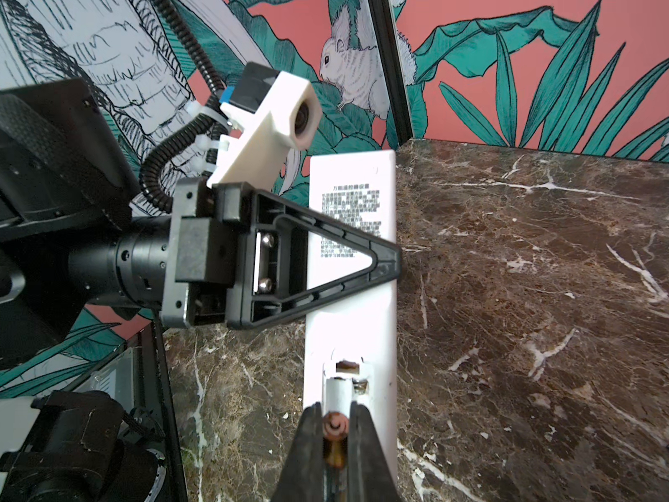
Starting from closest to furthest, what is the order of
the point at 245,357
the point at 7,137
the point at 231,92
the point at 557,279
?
the point at 7,137
the point at 231,92
the point at 557,279
the point at 245,357

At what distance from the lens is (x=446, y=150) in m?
0.62

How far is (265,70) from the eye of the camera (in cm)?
17.2

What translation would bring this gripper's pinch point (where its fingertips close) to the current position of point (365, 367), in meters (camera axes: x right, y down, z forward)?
(0.017, 0.001, 0.046)

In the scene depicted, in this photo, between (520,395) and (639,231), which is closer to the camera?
(520,395)

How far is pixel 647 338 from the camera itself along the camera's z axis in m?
0.26

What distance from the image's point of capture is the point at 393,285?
0.14 metres

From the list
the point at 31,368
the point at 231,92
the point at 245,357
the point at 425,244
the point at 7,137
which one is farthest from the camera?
the point at 31,368

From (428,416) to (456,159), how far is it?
1.563 feet

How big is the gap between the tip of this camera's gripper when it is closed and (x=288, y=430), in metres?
0.27

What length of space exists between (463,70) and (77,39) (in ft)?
2.11

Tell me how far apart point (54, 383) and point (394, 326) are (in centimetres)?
69.5

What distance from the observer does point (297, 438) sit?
0.07 meters

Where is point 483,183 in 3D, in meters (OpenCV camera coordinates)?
(0.261, -0.109, 0.498)

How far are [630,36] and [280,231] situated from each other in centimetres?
54.7

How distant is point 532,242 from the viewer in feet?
1.23

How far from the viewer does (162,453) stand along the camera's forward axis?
341 millimetres

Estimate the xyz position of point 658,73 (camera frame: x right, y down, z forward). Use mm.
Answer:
(427, -219, 382)

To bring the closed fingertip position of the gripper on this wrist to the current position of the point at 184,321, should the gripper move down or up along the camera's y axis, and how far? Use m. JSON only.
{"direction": "up", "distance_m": 0.025}

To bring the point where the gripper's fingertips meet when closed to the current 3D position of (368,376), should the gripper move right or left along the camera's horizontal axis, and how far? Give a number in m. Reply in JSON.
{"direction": "right", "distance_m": 0.018}

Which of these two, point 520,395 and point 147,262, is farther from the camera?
point 520,395

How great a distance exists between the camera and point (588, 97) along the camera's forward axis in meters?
0.45

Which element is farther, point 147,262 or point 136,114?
point 136,114

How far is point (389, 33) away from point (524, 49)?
0.966 feet

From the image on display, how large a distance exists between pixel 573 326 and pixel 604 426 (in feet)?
0.29

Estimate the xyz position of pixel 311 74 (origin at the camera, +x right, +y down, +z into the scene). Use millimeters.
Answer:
(-48, -345, 601)

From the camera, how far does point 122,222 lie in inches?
6.28
